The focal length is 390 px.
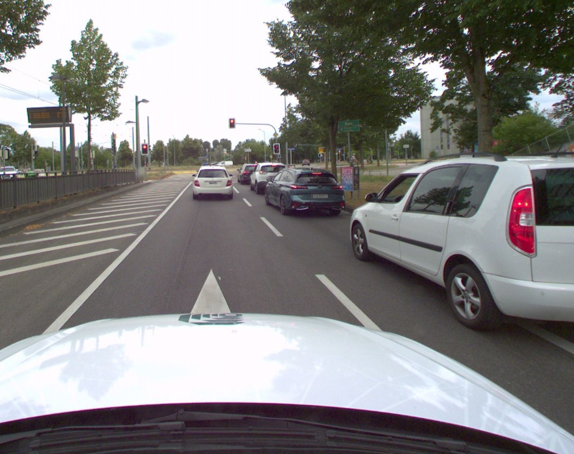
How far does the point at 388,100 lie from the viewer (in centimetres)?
1745

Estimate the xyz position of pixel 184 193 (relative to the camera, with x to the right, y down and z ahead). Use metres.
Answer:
(-5.26, -1.59, 19.26)

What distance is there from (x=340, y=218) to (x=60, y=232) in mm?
7529

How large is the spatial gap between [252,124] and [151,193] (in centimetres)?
1804

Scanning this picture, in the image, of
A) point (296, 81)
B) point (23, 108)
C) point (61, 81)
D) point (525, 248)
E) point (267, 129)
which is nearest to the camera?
point (525, 248)

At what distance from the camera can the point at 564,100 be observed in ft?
248

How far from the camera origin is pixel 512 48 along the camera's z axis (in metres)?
9.25

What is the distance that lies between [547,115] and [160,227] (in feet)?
192

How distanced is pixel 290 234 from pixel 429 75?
1434 cm

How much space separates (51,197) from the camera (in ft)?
37.9

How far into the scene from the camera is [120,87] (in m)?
16.5

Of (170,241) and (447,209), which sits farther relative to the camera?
(170,241)

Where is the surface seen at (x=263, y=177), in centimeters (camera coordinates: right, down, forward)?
(-127, -241, 1946)

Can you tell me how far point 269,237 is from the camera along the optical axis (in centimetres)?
848

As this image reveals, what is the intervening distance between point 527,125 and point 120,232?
186 feet

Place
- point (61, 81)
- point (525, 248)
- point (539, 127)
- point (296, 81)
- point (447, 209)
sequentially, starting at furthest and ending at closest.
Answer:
point (539, 127) → point (296, 81) → point (61, 81) → point (447, 209) → point (525, 248)

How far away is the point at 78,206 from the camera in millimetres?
12228

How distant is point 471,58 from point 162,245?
779 centimetres

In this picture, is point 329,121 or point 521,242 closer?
point 521,242

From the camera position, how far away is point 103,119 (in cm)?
1714

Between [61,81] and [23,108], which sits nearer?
[23,108]

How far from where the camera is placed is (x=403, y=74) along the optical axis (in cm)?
1685

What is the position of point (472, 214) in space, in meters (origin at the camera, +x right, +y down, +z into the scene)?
(1.67, -0.15, 4.13)
